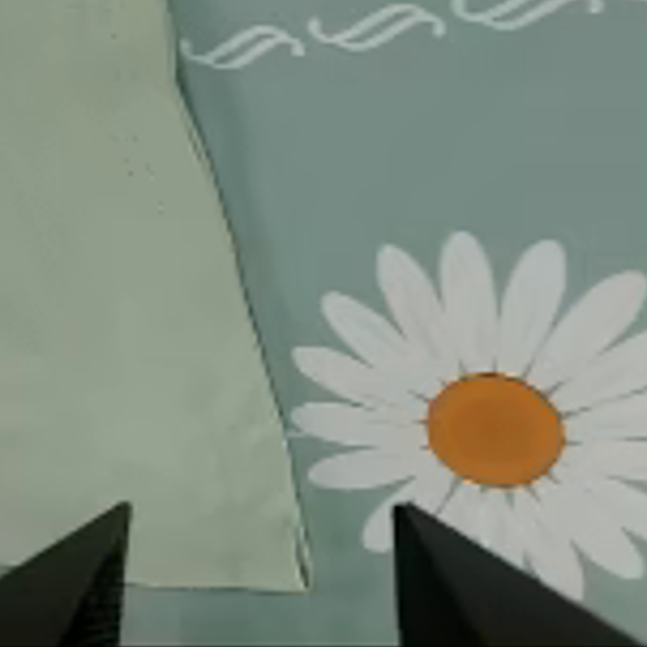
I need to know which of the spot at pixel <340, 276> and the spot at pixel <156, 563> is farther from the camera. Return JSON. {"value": "spot at pixel <156, 563>"}
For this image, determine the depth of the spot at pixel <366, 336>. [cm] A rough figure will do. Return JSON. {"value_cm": 28}
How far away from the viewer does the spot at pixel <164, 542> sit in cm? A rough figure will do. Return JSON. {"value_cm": 34}
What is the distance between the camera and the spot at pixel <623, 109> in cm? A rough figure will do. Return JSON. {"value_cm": 24}
